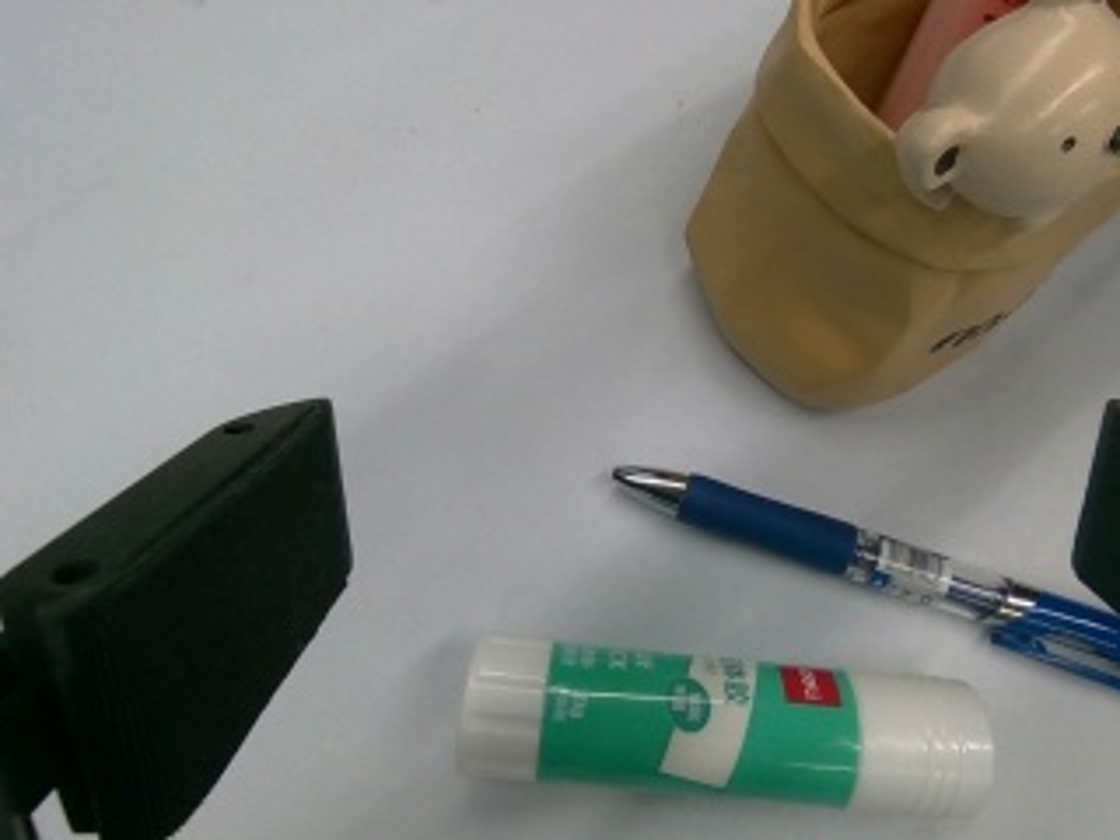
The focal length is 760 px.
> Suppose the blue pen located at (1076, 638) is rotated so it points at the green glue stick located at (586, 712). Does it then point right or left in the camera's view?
left
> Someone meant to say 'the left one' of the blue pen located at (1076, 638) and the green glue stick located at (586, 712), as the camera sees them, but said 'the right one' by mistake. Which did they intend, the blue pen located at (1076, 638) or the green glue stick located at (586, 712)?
the green glue stick
